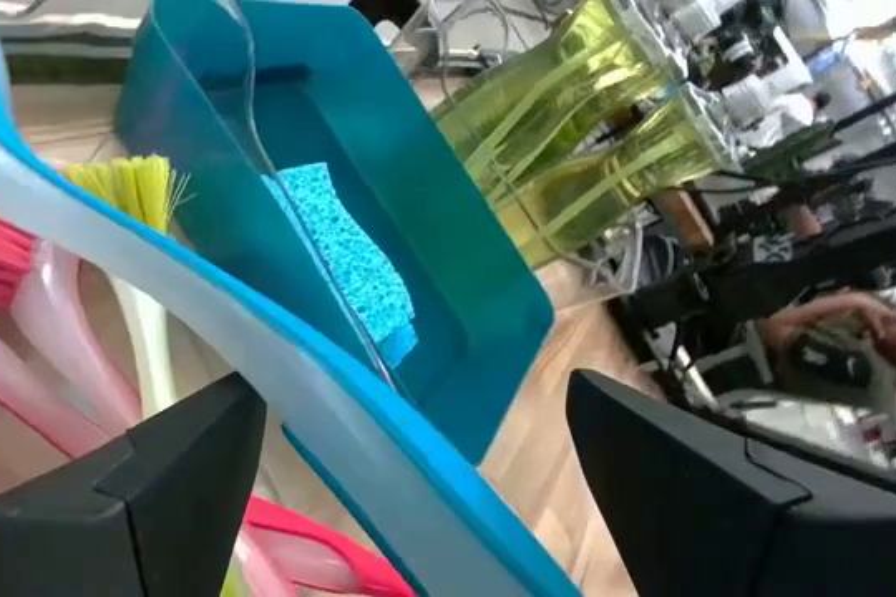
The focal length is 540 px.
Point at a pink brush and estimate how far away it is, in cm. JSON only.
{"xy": [4, 271], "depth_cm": 16.0}
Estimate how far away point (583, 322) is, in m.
0.589
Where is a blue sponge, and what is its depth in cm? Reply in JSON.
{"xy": [365, 276], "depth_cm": 29.3}
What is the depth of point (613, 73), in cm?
33.6
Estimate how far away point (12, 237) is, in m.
0.164
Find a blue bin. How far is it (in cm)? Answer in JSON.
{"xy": [339, 115], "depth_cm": 39.4}
